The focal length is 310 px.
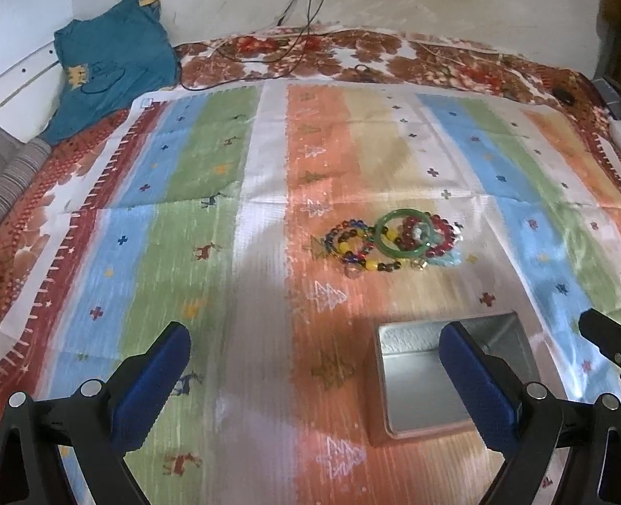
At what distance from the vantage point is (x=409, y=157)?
0.476m

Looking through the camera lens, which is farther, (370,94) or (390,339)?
(370,94)

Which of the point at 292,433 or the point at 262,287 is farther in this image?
the point at 262,287

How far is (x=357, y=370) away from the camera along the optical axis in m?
0.274

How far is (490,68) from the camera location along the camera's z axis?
734mm

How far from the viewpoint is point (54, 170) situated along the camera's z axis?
0.479 metres

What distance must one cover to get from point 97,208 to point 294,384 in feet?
1.342

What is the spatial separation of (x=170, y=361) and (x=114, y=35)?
1.081 metres

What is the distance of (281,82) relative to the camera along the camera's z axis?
25.64 inches

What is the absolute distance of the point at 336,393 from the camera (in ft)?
0.842

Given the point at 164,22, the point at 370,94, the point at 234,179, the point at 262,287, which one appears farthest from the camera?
the point at 164,22

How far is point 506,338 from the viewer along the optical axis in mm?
244

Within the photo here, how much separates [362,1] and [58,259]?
104.9 cm

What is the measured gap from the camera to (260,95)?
608 millimetres

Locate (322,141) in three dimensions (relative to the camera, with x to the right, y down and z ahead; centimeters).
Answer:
(2.0, -18.8, 50.1)

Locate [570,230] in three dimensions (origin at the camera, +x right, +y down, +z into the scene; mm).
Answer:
(434, -31, 379)

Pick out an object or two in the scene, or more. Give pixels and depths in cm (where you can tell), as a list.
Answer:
- red bead bracelet (444, 235)
- teal garment (108, 59): 62.3 cm
- green bangle (405, 234)
- multicoloured bead bracelet (349, 242)
- striped cloth (219, 209): 39.6 cm
- floral bedspread (434, 55): 75.3 cm

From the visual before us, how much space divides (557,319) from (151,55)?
107.4 cm
